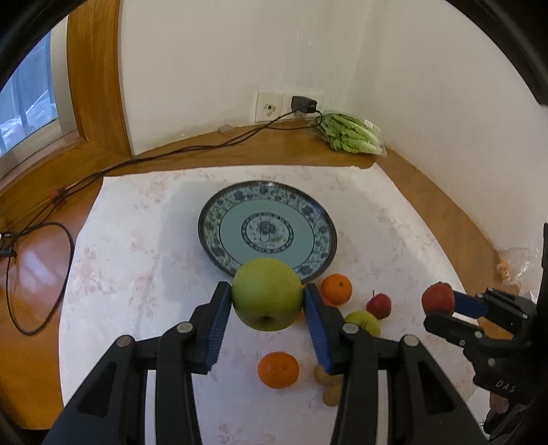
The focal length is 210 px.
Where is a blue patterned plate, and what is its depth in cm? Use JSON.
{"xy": [252, 220], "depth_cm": 28.0}
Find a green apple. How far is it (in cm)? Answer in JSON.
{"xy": [267, 291], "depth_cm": 10.6}
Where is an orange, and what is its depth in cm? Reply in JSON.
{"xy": [278, 368], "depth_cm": 14.5}
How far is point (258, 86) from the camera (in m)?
0.438
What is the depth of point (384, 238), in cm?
30.1
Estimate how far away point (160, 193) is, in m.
0.296
